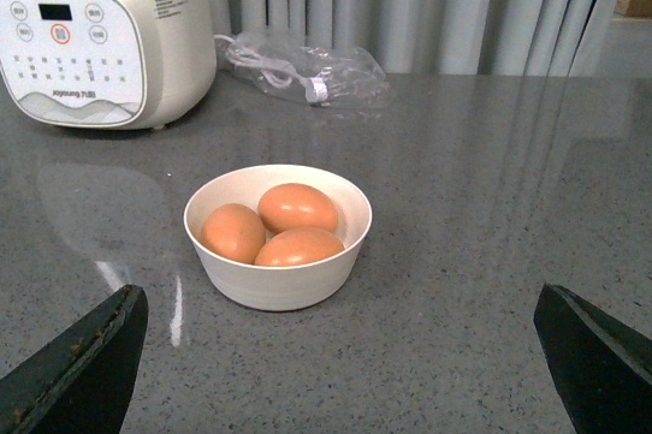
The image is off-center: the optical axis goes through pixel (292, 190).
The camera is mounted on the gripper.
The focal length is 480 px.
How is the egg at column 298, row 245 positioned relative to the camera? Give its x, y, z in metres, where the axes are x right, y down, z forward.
(0.003, 0.031, 0.275)
